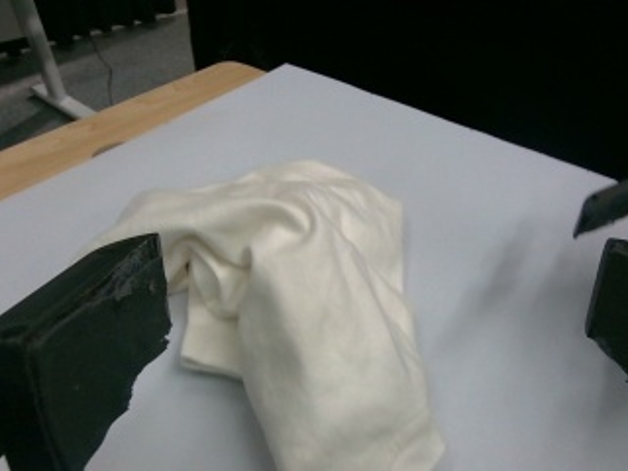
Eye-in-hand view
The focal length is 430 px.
Q: I wonder if the cloth at (305, 285) is further away from the camera than the spot at (32, 183). Answer yes or no.
A: No
Q: Can you estimate how far the spot at (179, 169) is from the cloth at (305, 285)? Answer in millimeters. Leave out the unit.
A: 226
Q: Can you tell me which is farther away, the spot at (179, 169) or the spot at (358, 273)?
A: spot at (179, 169)
Q: At what distance from the camera does the spot at (420, 309) appear? Answer in millimeters. Leave out the unit.
A: 283
Q: Estimate the real-world distance between the spot at (442, 140) and the spot at (362, 275). Answer in millimeters. Leave out the unit.
A: 280
Q: Can you tell me whether the spot at (214, 156) or the spot at (362, 275) is closer to the camera?
A: spot at (362, 275)
